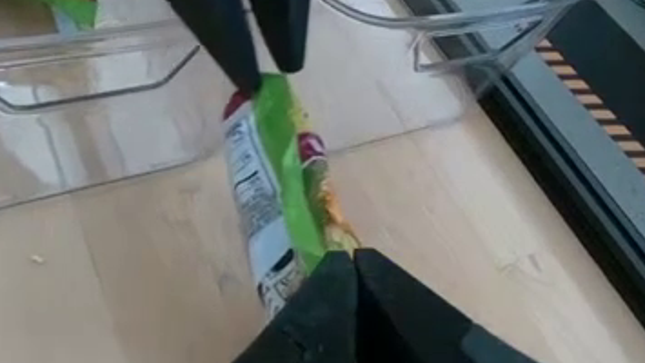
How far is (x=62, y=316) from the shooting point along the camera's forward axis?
0.753 feet

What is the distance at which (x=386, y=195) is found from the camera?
31.7 cm

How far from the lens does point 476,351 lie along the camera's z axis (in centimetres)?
6.8

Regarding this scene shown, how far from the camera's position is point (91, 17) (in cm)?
31.5

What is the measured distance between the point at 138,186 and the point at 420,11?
9.44 inches

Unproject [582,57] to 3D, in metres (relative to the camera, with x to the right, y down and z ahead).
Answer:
(0.856, -0.414, 1.985)

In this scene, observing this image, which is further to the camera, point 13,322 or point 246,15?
point 13,322

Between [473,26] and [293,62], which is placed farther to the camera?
[473,26]

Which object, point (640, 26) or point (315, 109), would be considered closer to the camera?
point (315, 109)

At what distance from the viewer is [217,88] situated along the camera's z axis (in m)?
0.321

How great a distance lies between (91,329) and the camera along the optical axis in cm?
23.1

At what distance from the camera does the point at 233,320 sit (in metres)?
0.251

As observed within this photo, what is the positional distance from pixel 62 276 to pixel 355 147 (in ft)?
0.544

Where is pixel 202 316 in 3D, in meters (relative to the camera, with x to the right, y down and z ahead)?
(-0.051, 0.057, 0.248)

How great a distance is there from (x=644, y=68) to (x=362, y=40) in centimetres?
200.2

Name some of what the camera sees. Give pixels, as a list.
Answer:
- green-yellow packet [286, 196]

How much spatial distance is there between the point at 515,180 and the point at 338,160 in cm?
11.1

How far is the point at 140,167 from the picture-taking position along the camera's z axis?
0.912ft
